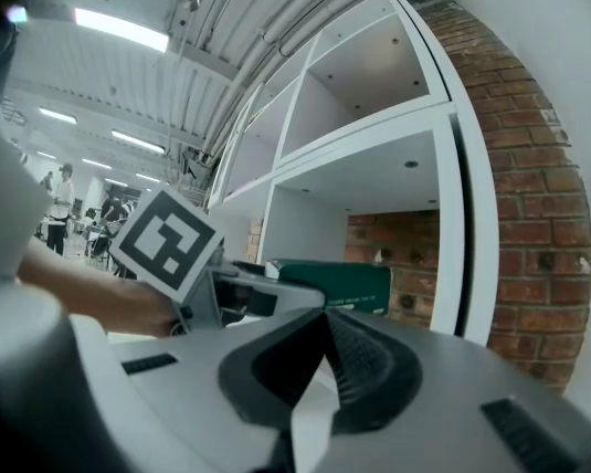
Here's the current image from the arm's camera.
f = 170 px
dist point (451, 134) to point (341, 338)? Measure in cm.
16.3 centimetres

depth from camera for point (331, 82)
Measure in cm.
33.6 centimetres

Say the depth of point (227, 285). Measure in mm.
135 millimetres

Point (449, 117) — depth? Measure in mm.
81 millimetres

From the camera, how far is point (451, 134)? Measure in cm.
7.9 centimetres

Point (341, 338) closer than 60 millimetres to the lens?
nope

